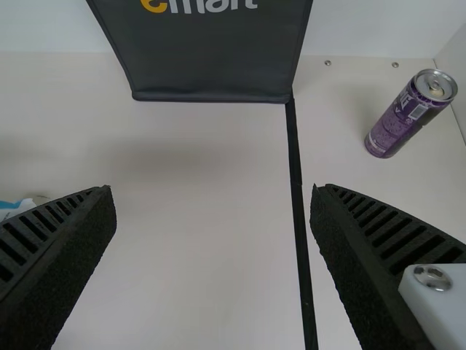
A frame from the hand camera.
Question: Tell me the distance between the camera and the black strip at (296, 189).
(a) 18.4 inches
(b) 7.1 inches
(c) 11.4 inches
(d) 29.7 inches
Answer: (a)

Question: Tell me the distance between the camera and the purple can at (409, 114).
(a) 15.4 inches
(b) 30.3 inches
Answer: (a)

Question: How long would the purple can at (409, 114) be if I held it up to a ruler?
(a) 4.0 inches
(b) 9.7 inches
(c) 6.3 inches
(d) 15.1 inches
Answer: (c)

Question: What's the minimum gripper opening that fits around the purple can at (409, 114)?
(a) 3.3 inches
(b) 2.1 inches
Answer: (b)

